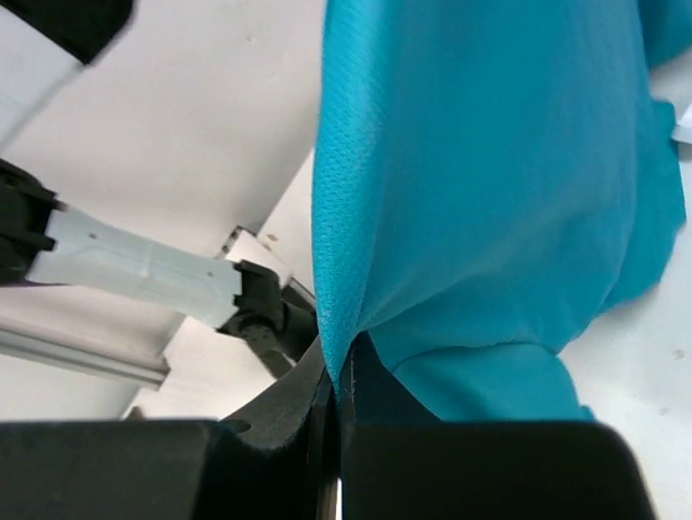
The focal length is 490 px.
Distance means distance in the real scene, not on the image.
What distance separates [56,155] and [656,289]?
0.764 m

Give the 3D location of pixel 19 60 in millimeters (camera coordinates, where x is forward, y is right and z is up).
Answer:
(298, -195, 119)

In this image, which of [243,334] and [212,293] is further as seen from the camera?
[243,334]

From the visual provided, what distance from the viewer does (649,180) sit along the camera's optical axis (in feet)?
1.296

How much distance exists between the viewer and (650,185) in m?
0.395

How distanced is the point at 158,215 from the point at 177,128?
0.490 feet

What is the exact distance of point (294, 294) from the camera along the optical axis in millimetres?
723

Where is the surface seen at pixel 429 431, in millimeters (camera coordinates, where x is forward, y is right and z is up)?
(33, 6, -12)

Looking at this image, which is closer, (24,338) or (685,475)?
(685,475)

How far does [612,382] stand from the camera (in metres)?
0.395

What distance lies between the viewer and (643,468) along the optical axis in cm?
35.6

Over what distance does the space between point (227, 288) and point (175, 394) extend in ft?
1.301

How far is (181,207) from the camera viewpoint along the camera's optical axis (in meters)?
0.842

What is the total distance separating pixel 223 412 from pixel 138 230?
0.335m

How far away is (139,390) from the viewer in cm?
91.5

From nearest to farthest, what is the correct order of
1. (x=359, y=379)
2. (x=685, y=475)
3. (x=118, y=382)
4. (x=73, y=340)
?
1. (x=359, y=379)
2. (x=685, y=475)
3. (x=73, y=340)
4. (x=118, y=382)

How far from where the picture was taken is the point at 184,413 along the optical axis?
791 mm

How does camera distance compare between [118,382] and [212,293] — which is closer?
[212,293]

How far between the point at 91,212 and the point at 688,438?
803 mm

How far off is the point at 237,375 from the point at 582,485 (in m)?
0.748

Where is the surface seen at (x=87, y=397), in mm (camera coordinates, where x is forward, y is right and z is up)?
(885, -463, -247)

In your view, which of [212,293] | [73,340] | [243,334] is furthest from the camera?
[73,340]

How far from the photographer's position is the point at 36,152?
69.7cm
